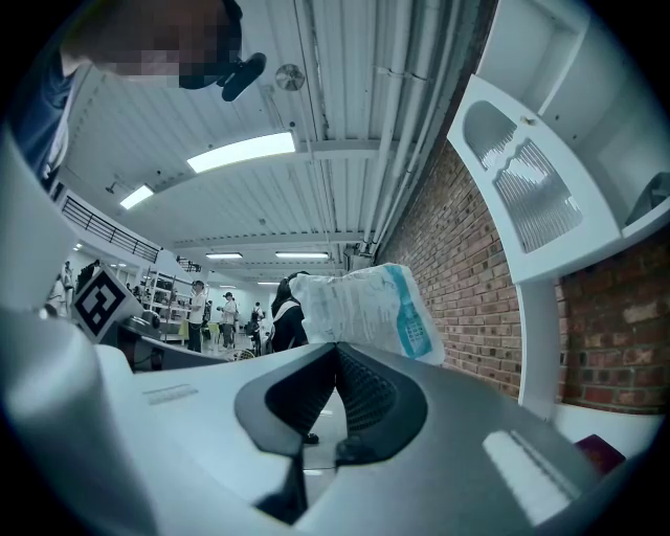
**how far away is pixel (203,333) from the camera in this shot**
292.8 cm, roughly.

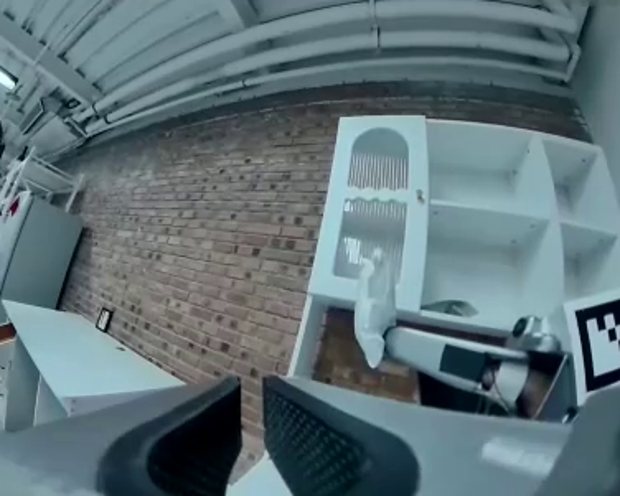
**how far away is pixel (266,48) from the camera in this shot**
135.6 cm, roughly.

